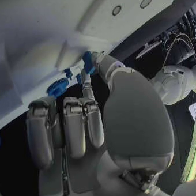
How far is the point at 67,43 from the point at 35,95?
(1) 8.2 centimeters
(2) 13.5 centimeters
2
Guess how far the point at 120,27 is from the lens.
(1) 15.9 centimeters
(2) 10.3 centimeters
2
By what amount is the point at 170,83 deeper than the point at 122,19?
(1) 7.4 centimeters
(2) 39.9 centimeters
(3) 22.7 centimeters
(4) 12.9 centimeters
1
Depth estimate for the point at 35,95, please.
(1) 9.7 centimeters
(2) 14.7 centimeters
2
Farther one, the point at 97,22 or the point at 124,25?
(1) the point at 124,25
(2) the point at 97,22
1
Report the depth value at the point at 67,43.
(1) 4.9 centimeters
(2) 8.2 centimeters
2
